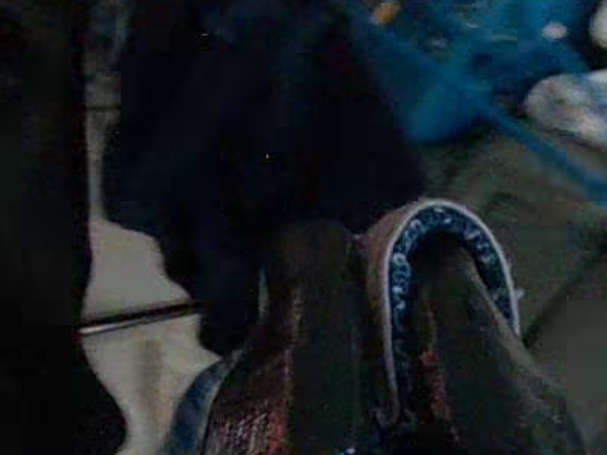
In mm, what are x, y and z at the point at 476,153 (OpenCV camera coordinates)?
(231, -98, 835)

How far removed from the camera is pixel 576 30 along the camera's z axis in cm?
86.0

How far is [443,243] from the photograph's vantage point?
3.02 inches

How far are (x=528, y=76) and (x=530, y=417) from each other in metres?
0.85

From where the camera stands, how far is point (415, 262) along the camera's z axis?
75mm

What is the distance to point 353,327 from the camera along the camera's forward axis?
0.214ft

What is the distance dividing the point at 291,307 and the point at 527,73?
852 mm

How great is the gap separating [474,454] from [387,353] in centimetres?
1.4

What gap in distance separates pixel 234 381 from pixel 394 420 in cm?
1.7

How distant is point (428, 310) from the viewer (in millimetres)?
67

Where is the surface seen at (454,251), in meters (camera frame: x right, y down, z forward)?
(0.018, 0.003, 0.075)

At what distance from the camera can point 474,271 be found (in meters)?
0.07

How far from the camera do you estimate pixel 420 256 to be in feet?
0.25

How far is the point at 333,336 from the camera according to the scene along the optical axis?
0.208 ft

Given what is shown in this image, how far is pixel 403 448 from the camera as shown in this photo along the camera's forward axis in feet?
0.21

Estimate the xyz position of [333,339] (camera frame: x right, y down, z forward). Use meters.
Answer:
(0.003, 0.011, 0.063)

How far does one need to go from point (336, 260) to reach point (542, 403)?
0.03 m
